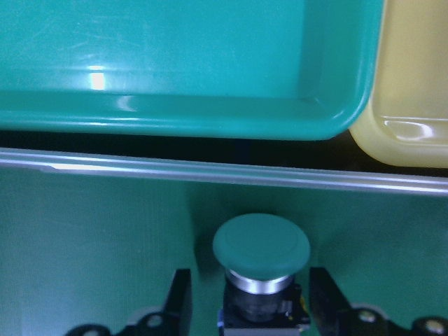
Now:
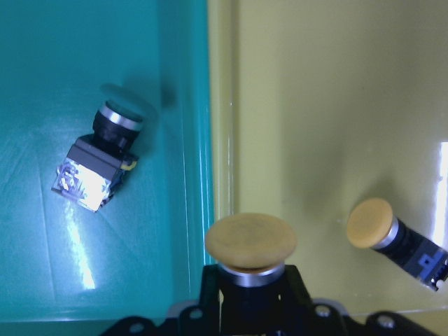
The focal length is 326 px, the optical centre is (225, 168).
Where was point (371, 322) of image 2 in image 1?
on the gripper
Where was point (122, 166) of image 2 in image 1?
out of view
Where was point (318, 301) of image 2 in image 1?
on the gripper
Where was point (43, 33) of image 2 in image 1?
out of view
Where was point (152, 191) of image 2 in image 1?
out of view
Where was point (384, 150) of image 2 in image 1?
out of view
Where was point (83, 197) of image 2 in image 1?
out of view
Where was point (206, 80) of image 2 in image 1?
out of view
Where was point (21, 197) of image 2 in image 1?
out of view
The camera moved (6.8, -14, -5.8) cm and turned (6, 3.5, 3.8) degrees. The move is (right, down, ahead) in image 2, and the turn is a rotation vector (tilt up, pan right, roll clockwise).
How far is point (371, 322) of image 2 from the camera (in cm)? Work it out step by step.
Same point in image 1: it moves with the camera, so can't triangulate
Depth by eye: about 10.4 cm
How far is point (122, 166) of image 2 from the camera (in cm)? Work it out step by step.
Same point in image 1: out of view, so can't triangulate
Depth by eye: about 21.0 cm
